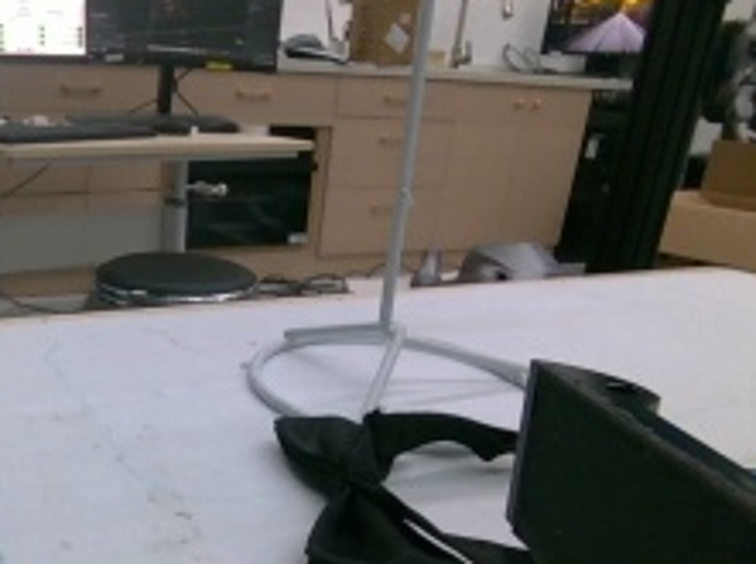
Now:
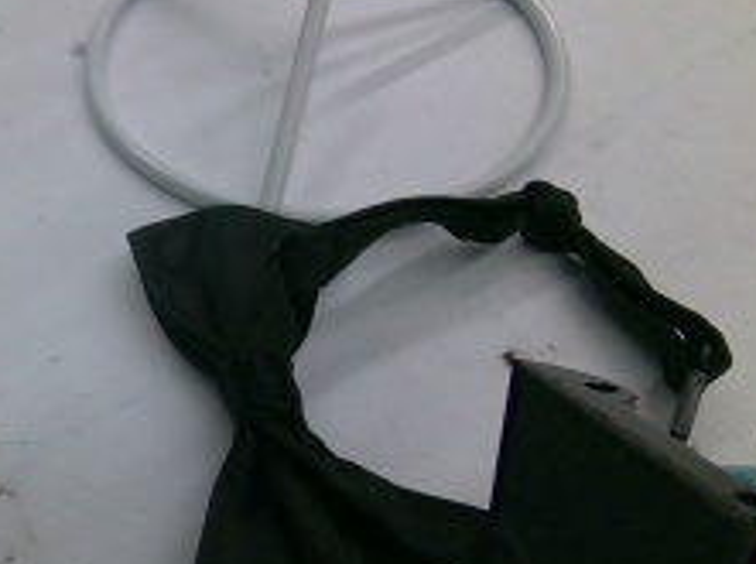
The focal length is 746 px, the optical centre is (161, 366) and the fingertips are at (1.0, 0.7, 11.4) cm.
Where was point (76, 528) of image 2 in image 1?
[228, 535]
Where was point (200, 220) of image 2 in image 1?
[320, 416]
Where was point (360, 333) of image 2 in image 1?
[419, 488]
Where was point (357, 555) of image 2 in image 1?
[415, 548]
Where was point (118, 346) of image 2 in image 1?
[261, 473]
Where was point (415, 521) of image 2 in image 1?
[455, 540]
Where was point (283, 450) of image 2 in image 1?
[367, 493]
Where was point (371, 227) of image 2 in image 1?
[423, 429]
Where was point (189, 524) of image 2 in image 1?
[301, 545]
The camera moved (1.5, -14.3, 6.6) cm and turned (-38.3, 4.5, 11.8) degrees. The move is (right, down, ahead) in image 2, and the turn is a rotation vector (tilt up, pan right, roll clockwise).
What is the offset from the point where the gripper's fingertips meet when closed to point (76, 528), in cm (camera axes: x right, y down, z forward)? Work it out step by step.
Same point in image 1: (228, 535)
Lens distortion: small
With the camera's turn undone = (228, 535) rotated by (38.3, -4.5, -11.8) degrees = (150, 1)
Parallax in y = 1 − 528 = -527 px
Pixels from centre = 1 − 366 = -365 px
Depth = (focal length × move down − pixels from centre × move ahead) ÷ parallax = (746 × (-14.3) − (-365) × 6.6) ÷ (-527) = (-10667.8 − (-2409)) ÷ (-527) = -8258.8 ÷ (-527) = 15.7 cm
Right of the camera = (x − centre x) × depth ÷ focal length = (76 − 161) × 15.7 ÷ 746 = -1.8 cm
Down from the camera = (y − centre y) × depth ÷ focal length = (528 − 366) × 15.7 ÷ 746 = 3.4 cm
Offset = (right, down, depth) − fingertips = (-1.8, 3.4, 15.7) − (1.0, 0.7, 11.4) = (-2.8, 2.7, 4.3) cm
Between the fingers? no
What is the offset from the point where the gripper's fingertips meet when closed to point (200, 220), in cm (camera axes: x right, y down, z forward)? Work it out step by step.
Same point in image 1: (320, 416)
Lens distortion: small
With the camera's turn undone = (320, 416) rotated by (38.3, -4.5, -11.8) degrees = (234, -177)
Parallax in y = -177 − 220 = -397 px
Pixels from centre = -177 − 366 = -543 px
Depth = (focal length × move down − pixels from centre × move ahead) ÷ parallax = (746 × (-14.3) − (-543) × 6.6) ÷ (-397) = (-10667.8 − (-3583.8)) ÷ (-397) = -7084 ÷ (-397) = 17.8 cm
Right of the camera = (x − centre x) × depth ÷ focal length = (200 − 161) × 17.8 ÷ 746 = 0.9 cm
Down from the camera = (y − centre y) × depth ÷ focal length = (220 − 366) × 17.8 ÷ 746 = -3.5 cm
Offset = (right, down, depth) − fingertips = (0.9, -3.5, 17.8) − (1.0, 0.7, 11.4) = (-0.1, -4.2, 6.4) cm
Between the fingers? no
